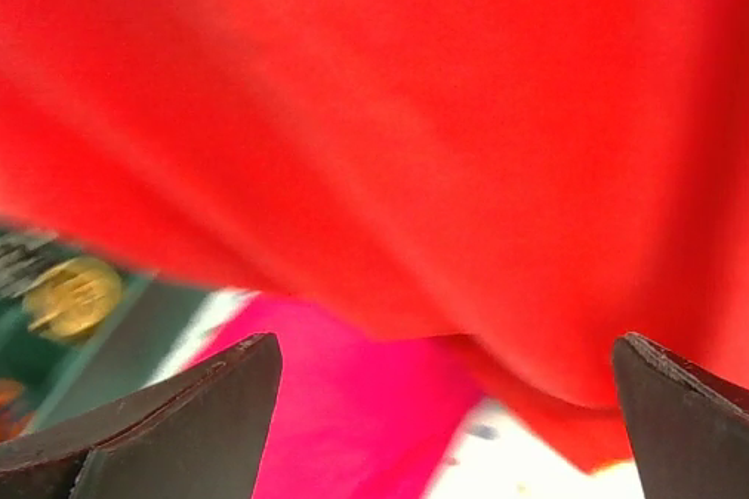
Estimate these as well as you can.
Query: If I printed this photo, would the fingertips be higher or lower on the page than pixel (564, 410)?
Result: Higher.
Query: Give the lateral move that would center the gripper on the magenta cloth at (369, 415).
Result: 0.060 meters left.
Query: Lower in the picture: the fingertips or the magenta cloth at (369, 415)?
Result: The magenta cloth at (369, 415).
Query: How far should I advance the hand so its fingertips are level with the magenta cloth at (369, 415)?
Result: 0.124 meters.
